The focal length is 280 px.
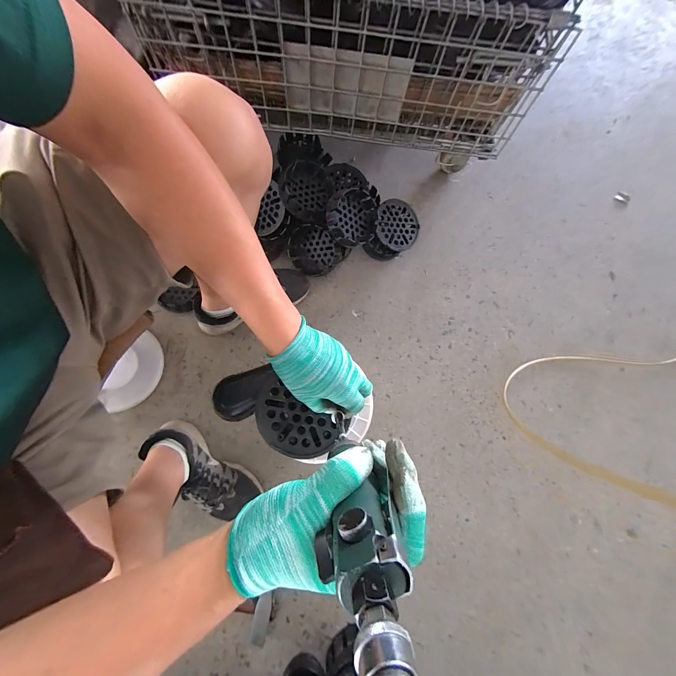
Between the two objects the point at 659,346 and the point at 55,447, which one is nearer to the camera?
the point at 55,447

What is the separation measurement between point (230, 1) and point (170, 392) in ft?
2.478

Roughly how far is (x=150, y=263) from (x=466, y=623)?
936 mm

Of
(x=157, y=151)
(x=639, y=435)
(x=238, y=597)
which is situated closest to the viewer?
(x=238, y=597)

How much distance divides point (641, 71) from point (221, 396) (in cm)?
161.6

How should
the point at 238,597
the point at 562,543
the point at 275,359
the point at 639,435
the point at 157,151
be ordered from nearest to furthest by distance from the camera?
the point at 238,597 < the point at 157,151 < the point at 275,359 < the point at 562,543 < the point at 639,435

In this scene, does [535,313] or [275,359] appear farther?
[535,313]

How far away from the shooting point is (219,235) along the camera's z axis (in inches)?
10.24

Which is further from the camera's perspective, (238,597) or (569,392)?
(569,392)

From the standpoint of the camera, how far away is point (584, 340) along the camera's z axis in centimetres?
77.5

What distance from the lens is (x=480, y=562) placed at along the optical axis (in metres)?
0.651

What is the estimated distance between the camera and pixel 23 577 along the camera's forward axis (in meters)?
0.244

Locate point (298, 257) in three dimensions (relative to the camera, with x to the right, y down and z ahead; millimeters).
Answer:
(-107, -215, 765)

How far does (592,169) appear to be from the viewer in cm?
87.3

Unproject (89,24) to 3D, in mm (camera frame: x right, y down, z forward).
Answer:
(-164, -207, 188)

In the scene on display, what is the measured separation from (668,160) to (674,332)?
560 millimetres

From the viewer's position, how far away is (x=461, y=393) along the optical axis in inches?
28.73

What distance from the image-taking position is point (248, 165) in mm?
312

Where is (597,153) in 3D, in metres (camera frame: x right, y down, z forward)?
(0.802, -0.571, 0.879)

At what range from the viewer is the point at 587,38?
3.144 feet

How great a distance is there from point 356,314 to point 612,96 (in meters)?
1.101

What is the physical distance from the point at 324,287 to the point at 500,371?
512mm

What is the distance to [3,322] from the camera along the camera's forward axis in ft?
0.753
